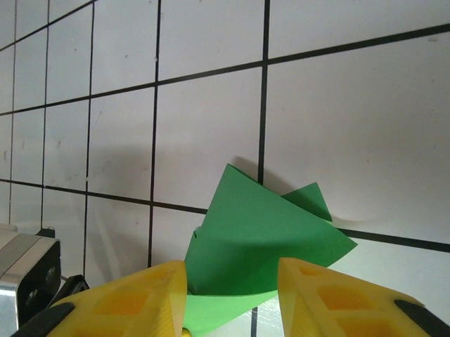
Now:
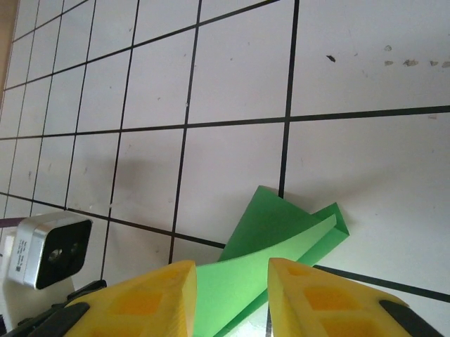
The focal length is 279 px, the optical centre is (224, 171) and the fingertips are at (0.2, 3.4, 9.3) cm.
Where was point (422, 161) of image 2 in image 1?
[420, 95]
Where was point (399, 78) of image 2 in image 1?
out of view
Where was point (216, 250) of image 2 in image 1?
[196, 216]
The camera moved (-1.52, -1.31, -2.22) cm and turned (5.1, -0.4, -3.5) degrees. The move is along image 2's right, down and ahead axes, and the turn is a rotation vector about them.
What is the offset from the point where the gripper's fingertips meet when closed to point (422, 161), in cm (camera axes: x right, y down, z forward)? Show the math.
In image 1: (420, 95)
Lens distortion: small
Corrected for the turn = (420, 95) rotated by (-5.1, 0.4, 3.5) degrees = (423, 133)
Parallax in y = 133 - 161 = -28 px
Pixels from centre = 133 - 171 = -38 px
Depth = (focal length * move down - pixels from centre * move ahead) / parallax = (279 * (-1.31) - (-38) * (-2.22)) / (-28) = (-365.49 - 84.36) / (-28) = -449.85 / (-28) = 16.1 cm
Right of the camera = (x - centre x) * depth / focal length = (422 - 224) * 16.1 / 279 = 11.4 cm
Down from the camera = (y - centre y) * depth / focal length = (161 - 171) * 16.1 / 279 = -0.6 cm
Offset = (right, down, depth) - fingertips = (11.4, -0.6, 16.1) - (0.2, 3.4, 9.3) = (11.2, -4.0, 6.8) cm
Would the fingertips close on that exact spot? no
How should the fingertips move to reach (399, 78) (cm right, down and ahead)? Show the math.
In image 1: out of view, so can't triangulate
Depth ~ 16.6 cm
Right of the camera = (x - centre x) * depth / focal length = (399 - 224) * 16.6 / 279 = 10.4 cm
Down from the camera = (y - centre y) * depth / focal length = (78 - 171) * 16.6 / 279 = -5.5 cm
Offset = (right, down, depth) - fingertips = (10.4, -5.5, 16.6) - (0.2, 3.4, 9.3) = (10.2, -8.9, 7.3) cm
Would the fingertips close on that exact spot? no
